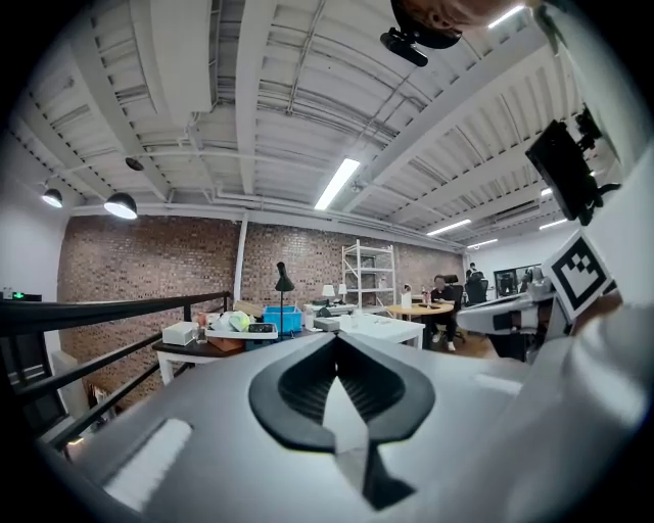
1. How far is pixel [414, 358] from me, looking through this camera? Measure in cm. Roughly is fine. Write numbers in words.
seven centimetres
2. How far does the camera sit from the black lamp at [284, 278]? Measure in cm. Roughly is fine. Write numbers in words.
ninety-seven centimetres
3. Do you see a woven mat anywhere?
no
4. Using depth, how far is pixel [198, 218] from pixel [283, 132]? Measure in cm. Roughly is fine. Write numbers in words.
two hundred thirty-four centimetres
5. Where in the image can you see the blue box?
[290, 321]
